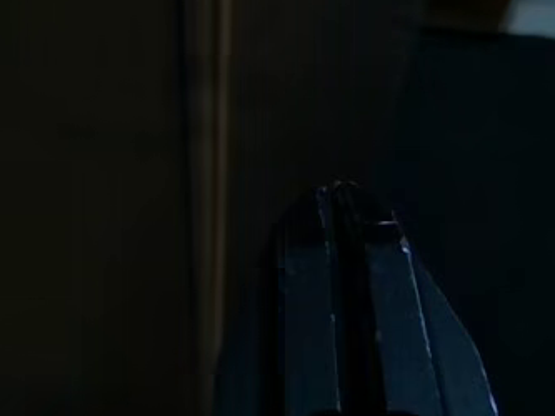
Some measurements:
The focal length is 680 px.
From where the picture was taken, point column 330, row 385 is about 0.074 meters away.
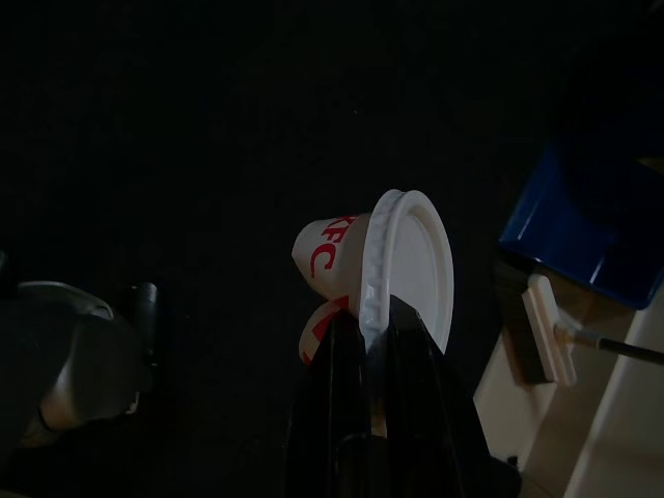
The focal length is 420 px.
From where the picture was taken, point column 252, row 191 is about 0.640 meters away.
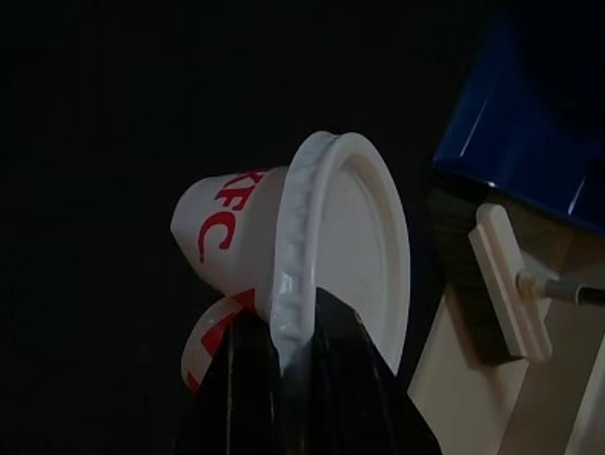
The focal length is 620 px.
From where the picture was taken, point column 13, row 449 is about 0.601 meters away.
